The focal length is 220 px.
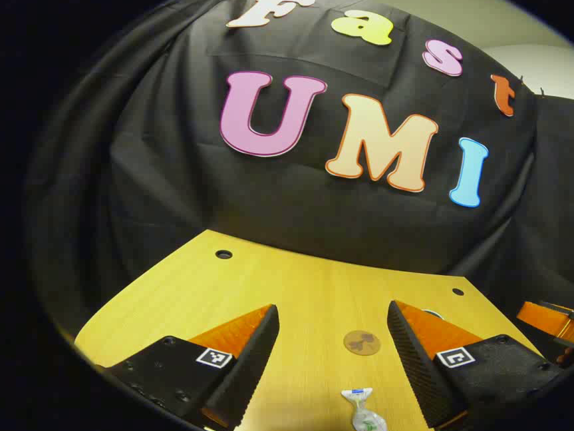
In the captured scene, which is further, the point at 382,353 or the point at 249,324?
the point at 382,353

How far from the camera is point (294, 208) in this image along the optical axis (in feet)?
2.013

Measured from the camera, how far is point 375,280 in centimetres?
58.6

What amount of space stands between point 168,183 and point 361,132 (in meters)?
0.604

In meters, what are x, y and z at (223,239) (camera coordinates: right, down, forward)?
(-0.215, 0.088, 0.684)

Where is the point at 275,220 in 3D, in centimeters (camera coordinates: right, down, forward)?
(-3.5, 1.8, 64.1)

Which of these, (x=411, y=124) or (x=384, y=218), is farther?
(x=384, y=218)

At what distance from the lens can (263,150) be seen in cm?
55.0

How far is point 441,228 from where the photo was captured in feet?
1.879

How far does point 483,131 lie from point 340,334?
81.3cm

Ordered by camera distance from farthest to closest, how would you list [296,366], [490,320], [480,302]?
[480,302] → [490,320] → [296,366]

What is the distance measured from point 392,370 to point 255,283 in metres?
0.377

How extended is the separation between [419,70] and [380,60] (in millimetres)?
128

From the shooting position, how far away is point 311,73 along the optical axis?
0.457m

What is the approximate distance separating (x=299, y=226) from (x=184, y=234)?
41.2 cm

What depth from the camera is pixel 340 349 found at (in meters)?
0.319

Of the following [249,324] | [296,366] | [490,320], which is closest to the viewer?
[249,324]

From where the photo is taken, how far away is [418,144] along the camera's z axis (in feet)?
1.614

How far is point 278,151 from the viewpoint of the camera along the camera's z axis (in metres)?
0.546

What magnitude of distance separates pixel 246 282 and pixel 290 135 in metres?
0.433

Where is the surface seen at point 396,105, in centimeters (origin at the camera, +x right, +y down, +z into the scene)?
(28.8, -35.8, 46.5)

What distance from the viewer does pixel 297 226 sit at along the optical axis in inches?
25.14

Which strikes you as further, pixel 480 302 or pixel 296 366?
pixel 480 302
